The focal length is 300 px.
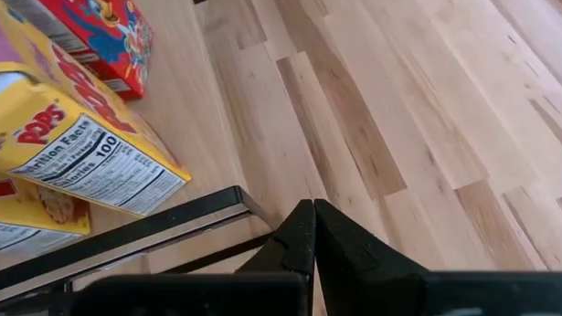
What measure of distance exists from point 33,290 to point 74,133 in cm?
13.4

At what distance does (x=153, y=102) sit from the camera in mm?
243

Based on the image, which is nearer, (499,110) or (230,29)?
(499,110)

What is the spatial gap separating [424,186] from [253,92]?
0.249m

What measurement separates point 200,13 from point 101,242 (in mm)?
423

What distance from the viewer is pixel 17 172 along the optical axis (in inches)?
4.56

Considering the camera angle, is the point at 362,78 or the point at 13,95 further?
the point at 362,78

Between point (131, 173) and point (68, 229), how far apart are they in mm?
73

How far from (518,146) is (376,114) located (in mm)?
163

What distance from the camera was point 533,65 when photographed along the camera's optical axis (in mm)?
365

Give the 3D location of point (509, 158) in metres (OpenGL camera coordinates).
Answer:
(0.260, -0.001, -0.328)

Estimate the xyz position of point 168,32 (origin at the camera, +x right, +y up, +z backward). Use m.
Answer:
(-0.101, 0.113, -0.270)

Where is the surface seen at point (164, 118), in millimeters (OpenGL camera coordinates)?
(-92, 31, -235)

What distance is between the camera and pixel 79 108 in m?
0.121

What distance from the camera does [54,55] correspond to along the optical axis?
143mm

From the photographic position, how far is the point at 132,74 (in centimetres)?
22.8

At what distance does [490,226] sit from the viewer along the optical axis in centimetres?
30.6

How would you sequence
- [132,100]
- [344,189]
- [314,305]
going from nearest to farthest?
[132,100] → [314,305] → [344,189]

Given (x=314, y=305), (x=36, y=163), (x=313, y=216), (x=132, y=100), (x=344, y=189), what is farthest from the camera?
(x=344, y=189)

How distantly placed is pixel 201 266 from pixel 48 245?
0.170 meters

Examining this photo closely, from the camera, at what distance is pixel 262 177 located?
0.365 meters

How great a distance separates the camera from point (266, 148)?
37.8 cm

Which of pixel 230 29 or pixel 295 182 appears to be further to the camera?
pixel 230 29
